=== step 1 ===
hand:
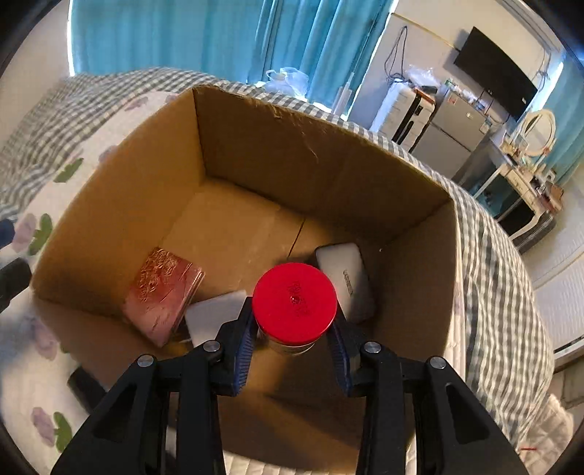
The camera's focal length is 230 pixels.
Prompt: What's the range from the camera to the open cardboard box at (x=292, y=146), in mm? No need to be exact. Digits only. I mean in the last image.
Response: 156

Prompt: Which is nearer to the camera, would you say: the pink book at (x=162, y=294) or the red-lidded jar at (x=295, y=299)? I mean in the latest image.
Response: red-lidded jar

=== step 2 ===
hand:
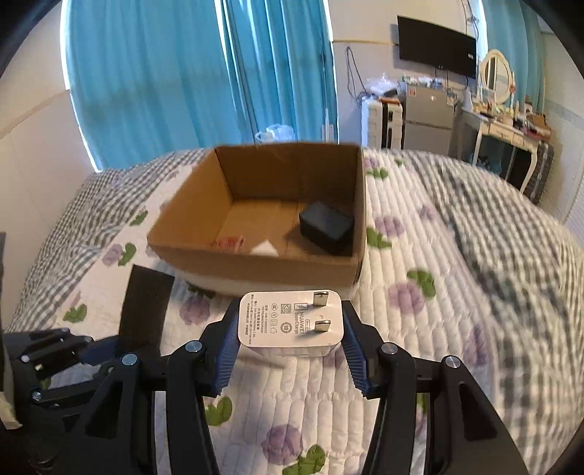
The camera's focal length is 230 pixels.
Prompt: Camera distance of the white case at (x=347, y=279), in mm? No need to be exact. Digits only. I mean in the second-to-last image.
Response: 167

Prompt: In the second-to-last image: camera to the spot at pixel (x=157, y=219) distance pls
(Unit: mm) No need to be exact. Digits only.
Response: 167

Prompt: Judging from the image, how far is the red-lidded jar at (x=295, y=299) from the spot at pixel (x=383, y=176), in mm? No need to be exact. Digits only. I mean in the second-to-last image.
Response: 112

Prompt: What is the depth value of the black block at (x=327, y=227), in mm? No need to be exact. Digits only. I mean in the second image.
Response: 276

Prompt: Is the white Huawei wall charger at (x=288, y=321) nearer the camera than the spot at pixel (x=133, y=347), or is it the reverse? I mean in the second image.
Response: white Huawei wall charger at (x=288, y=321)

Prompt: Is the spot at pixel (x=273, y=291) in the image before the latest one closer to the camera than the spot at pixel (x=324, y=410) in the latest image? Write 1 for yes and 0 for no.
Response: 1

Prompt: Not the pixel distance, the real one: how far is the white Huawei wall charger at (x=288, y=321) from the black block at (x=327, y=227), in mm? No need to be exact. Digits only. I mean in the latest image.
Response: 192

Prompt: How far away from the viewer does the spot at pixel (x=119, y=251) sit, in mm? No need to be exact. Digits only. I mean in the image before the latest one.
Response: 129

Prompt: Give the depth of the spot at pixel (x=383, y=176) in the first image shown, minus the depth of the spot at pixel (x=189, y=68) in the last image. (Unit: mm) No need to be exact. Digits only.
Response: -933

